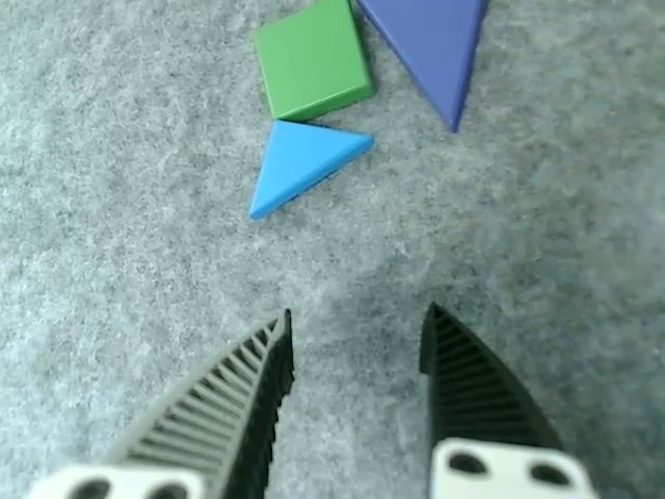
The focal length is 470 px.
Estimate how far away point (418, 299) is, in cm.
14.0
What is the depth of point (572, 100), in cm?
14.0
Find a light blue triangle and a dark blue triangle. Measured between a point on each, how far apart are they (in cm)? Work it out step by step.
Light blue triangle: at (300, 162), depth ≈ 14.9 cm
Dark blue triangle: at (431, 35), depth ≈ 14.4 cm
Difference across the image ≈ 5.5 cm
Depth difference = 14.9 - 14.4 = 0.5 cm
Distance = √(difference across the image² + depth difference²) = √(5.5² + 0.5²) = 5.5 cm
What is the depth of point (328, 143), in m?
0.148
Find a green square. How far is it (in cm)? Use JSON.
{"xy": [312, 57], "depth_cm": 15.1}
